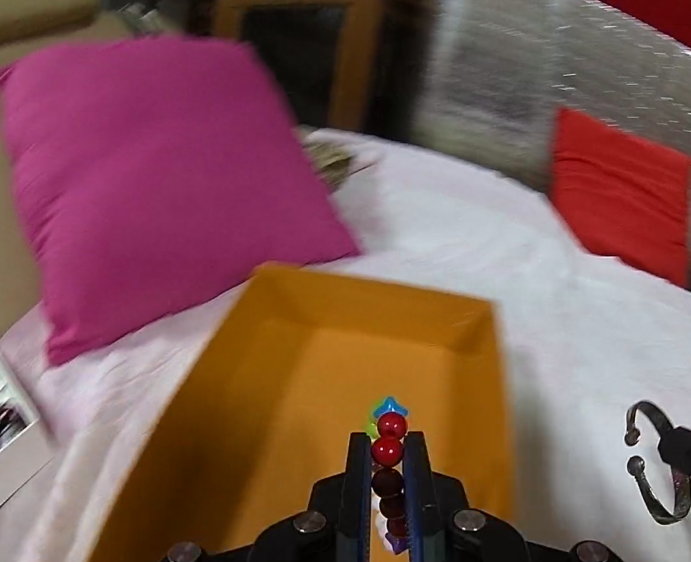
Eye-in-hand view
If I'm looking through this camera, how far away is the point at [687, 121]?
71 cm
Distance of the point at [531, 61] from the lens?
84 cm
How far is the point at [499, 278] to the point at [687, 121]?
85 cm
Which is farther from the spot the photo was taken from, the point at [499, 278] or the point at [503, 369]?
the point at [499, 278]
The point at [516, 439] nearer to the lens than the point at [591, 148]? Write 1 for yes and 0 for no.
1
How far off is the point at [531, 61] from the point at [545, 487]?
100 cm
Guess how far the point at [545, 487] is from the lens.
23 cm
